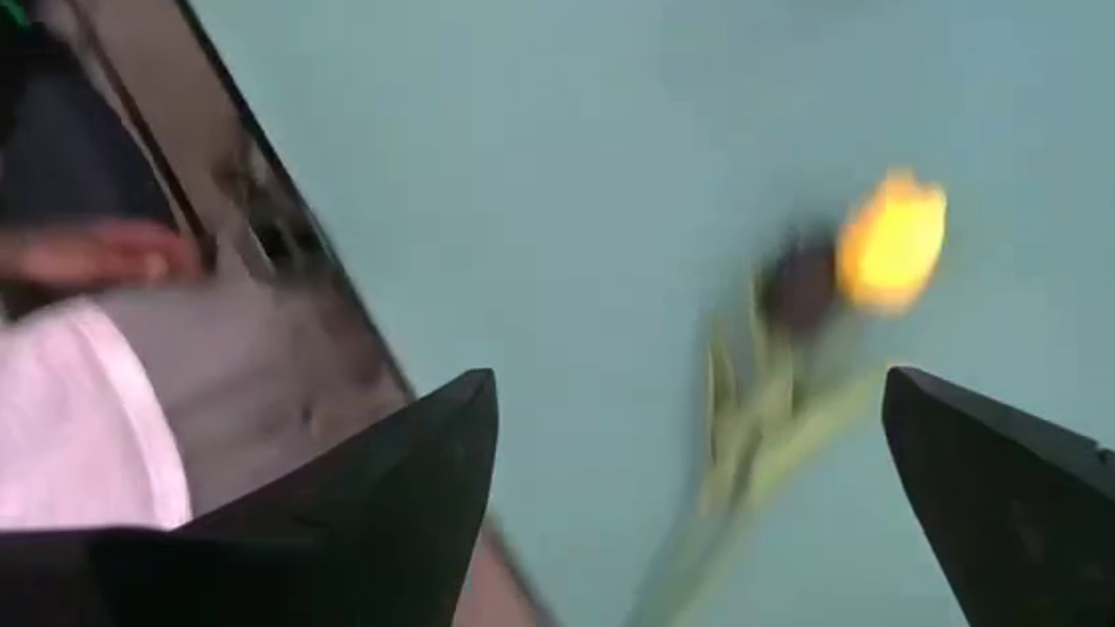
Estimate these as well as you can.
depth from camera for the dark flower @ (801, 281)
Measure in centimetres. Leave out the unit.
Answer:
29.1
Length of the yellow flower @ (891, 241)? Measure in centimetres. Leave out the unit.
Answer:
6.0
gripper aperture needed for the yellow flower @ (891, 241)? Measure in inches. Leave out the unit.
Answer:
1.6
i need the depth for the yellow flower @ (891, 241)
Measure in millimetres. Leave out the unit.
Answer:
259
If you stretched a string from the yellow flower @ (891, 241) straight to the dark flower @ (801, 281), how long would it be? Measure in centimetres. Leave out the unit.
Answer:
4.6
